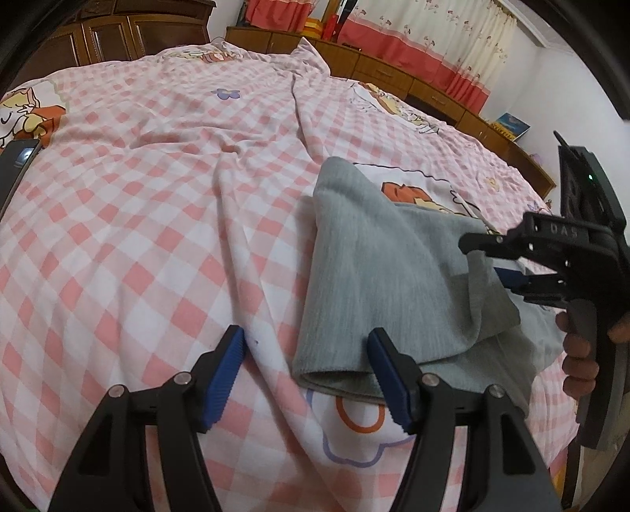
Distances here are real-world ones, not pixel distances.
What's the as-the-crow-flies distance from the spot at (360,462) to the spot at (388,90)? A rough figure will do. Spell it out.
Two thousand three hundred fifty-three millimetres
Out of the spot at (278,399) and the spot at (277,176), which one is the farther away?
The spot at (277,176)
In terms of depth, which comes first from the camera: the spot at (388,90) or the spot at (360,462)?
The spot at (360,462)
